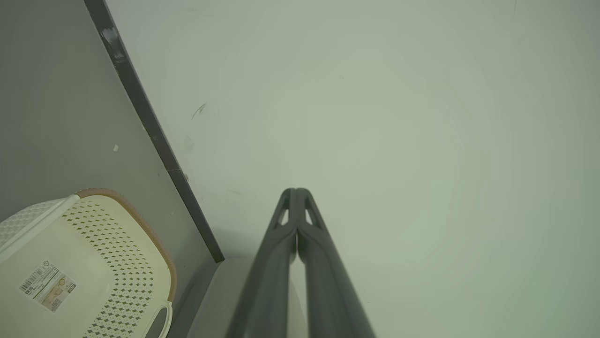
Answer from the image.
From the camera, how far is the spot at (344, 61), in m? About 0.468 m.
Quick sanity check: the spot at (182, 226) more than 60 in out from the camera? No.
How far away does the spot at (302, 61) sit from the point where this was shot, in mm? About 477 mm.
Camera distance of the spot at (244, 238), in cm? About 77.5 cm.
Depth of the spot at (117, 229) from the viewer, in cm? About 39.4 cm.
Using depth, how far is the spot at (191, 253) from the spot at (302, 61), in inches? About 25.9 in.
